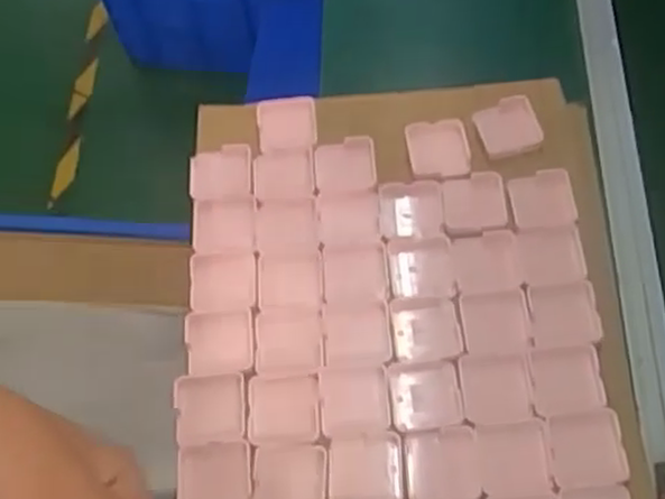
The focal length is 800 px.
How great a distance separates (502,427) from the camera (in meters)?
0.675

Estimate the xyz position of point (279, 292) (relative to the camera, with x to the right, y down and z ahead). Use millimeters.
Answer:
(-49, 40, 749)

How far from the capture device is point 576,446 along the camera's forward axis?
2.159 feet

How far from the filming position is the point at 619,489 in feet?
2.103

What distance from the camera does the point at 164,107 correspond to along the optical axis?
2.059 metres

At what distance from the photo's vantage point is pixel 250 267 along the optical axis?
769mm

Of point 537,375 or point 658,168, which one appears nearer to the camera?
point 537,375

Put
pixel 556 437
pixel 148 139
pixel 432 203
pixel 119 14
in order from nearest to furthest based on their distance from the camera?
pixel 556 437 < pixel 432 203 < pixel 119 14 < pixel 148 139

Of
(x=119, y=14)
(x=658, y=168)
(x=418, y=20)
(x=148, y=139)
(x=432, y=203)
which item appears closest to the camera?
(x=432, y=203)

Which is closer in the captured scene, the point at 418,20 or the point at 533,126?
the point at 533,126

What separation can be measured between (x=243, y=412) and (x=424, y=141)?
321 millimetres

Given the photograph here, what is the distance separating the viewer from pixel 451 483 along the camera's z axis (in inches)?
25.99

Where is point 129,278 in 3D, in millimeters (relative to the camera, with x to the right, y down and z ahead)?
(-255, 37, 1024)

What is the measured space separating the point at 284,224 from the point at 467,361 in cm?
22.2

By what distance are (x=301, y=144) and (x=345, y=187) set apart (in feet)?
0.228

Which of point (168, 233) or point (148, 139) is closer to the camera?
point (168, 233)

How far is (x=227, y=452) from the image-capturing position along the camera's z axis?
0.687 metres

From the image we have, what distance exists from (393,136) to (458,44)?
30.93 inches

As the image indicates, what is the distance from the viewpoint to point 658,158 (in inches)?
39.17

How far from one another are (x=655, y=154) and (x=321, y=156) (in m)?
0.462

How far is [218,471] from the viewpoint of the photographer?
68.3 centimetres

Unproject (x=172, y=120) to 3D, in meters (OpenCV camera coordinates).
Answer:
(-0.407, -0.328, 2.059)

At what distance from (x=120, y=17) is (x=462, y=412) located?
1343mm
